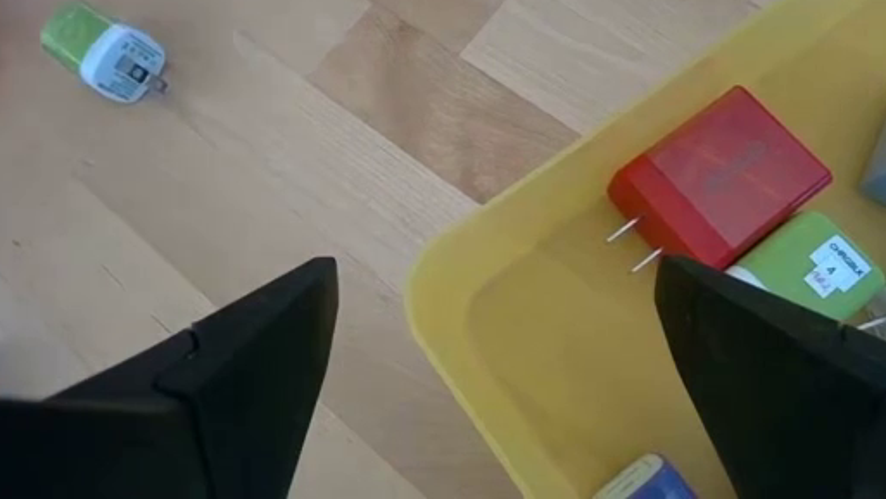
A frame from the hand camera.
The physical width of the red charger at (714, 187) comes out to 6 cm.
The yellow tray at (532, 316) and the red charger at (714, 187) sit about 8 cm from each other.
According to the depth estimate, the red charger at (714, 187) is 18 cm from the camera.
